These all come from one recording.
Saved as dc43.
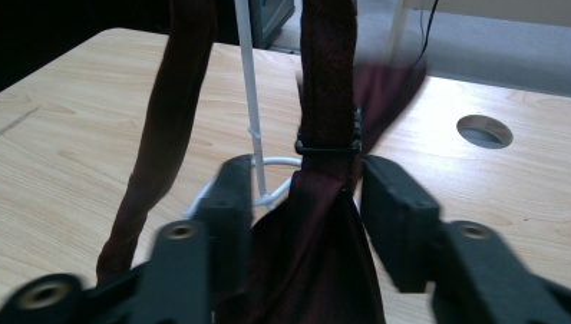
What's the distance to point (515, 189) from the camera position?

About 25.5 cm.

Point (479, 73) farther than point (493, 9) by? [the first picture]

Roughly 37.4 cm farther from the camera.

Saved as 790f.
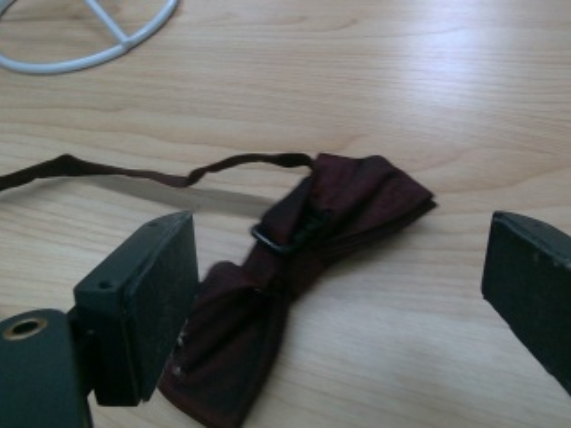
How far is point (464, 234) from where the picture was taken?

15.7 cm or so.

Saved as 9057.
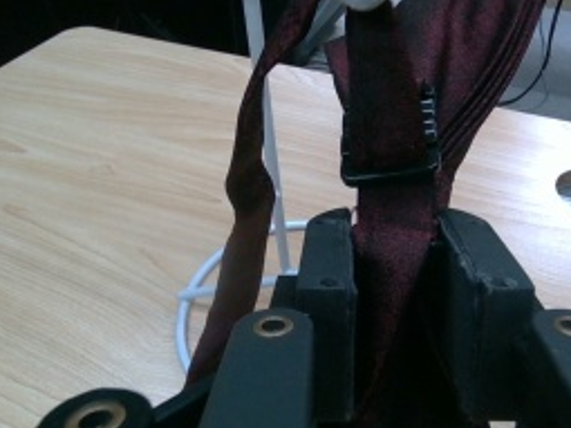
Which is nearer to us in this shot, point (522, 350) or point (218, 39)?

Point (522, 350) is closer to the camera.

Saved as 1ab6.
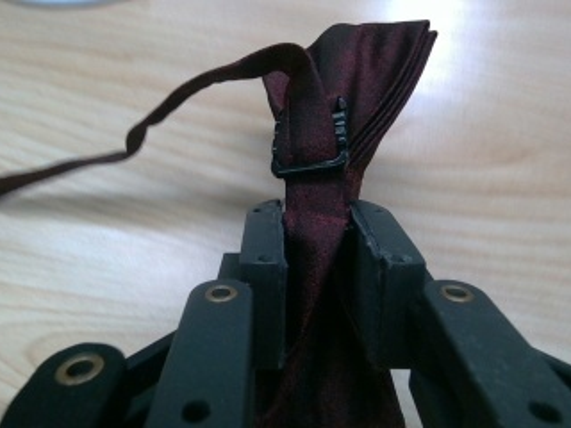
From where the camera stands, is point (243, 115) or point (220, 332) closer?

Point (220, 332) is nearer.

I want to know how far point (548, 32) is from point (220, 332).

23.7 cm

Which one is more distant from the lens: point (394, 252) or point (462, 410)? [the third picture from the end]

I think point (394, 252).

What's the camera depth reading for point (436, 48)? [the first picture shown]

I'd say 178.6 cm.

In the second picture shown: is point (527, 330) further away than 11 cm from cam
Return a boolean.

false

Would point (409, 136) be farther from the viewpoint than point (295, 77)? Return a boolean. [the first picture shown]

false

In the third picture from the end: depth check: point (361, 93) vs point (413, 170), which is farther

Point (361, 93) sits farther back.

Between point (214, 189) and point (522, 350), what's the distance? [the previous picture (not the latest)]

It's about 30.9 cm.

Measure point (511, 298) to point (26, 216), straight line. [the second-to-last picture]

I get 36.2 cm.

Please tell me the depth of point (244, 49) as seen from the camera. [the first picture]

That's 14.6 cm.

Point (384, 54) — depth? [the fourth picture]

Approximately 11.4 cm.

